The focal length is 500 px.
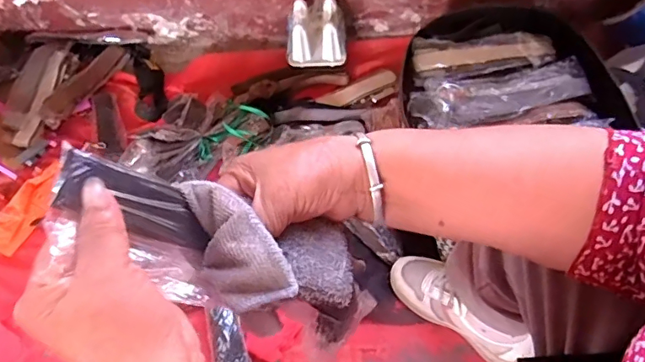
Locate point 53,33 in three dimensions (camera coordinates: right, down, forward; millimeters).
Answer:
(-615, -338, 1140)

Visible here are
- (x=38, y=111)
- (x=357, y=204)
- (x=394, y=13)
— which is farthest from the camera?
(x=394, y=13)

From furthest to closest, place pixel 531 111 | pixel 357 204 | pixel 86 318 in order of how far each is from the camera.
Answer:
pixel 531 111 > pixel 357 204 > pixel 86 318

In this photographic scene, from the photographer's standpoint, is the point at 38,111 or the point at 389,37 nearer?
the point at 38,111

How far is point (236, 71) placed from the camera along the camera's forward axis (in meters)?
1.145

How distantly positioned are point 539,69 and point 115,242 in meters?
0.841

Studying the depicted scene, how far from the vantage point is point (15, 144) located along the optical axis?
96.2cm

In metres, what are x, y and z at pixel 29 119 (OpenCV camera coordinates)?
(-0.586, -0.124, 0.998)

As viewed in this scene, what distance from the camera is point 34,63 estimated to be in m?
1.074

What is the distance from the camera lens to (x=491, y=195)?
31.5 cm

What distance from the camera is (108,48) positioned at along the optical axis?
1.156 metres

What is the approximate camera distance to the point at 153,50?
1.168 m

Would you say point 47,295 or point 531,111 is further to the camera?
point 531,111

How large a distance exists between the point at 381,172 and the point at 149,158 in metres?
0.595

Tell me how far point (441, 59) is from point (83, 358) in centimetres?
81.1

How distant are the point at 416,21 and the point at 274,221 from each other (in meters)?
0.948

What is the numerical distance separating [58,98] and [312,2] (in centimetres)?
56.5

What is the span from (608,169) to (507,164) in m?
0.059

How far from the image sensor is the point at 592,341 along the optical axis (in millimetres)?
383

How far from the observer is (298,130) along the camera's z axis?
0.993 m

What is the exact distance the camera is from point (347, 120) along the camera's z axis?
3.339ft

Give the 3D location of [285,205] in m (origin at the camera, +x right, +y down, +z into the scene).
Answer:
(-0.022, 0.015, 0.298)

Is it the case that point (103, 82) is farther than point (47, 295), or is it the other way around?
point (103, 82)
